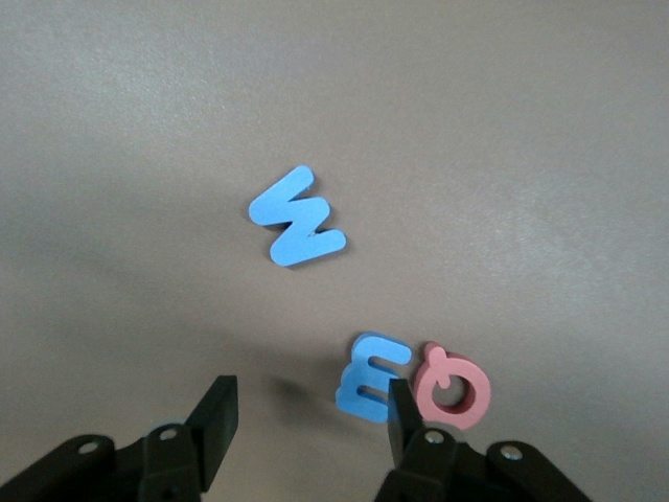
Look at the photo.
- Could you work out the distance between the surface at (396, 295) and the surface at (623, 229)? Roughly is fine. Say it as you would aloud.
- one hundred three millimetres
- How far away does the surface at (87, 86) sit from the point where this was shot? Roughly is fine. Say it as you would aloud.
- one hundred seventy-two millimetres
- Checking: how far is the surface at (396, 295) from my camera right now? Roughly is fine. Say it as you would aloud.
- one hundred seventy-eight millimetres
- Compare the surface at (388, 323) with the surface at (416, 438): which one is closer to the camera?
- the surface at (416, 438)
- the depth at the surface at (532, 315)? Roughly is fine. Say it as you would aloud.
- one hundred seventy-eight millimetres
